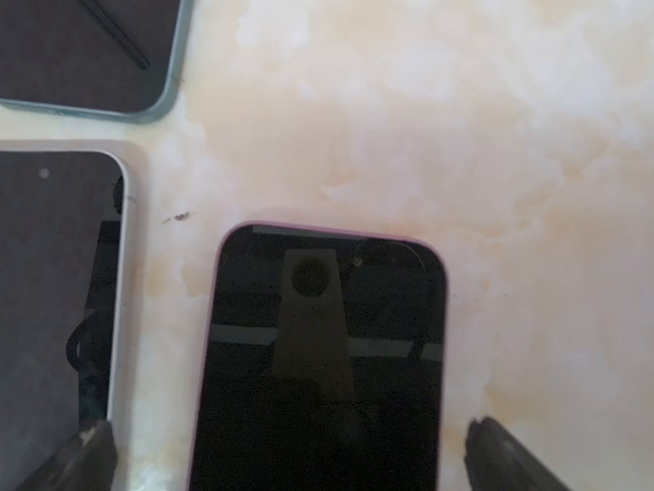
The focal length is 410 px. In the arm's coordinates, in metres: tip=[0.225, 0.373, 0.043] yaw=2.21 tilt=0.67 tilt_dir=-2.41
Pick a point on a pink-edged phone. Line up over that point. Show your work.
Pink-edged phone: at (320, 382)
Going straight down, the gripper lands at: (289, 414)
Offset right in the image ≈ 0.009 m
Offset up in the image ≈ 0.008 m
Image right, in the arm's axes = (cos(yaw), sin(yaw)) = (cos(2.21), sin(2.21)) = (-0.597, 0.803)
Image up, in the arm's axes = (-sin(yaw), cos(yaw)) = (-0.803, -0.597)
Move = offset right · image right + offset up · image up = 0.009 · (-0.597, 0.803) + 0.008 · (-0.803, -0.597) = (-0.012, 0.002) m
Goal = tip + move = (0.225, 0.373) + (-0.012, 0.002) = (0.213, 0.375) m
Distance to move = √((-0.012)² + 0.002²) = 0.012 m
Lined up to begin with (within 0.02 m)? 0.012 < 0.02, so yes
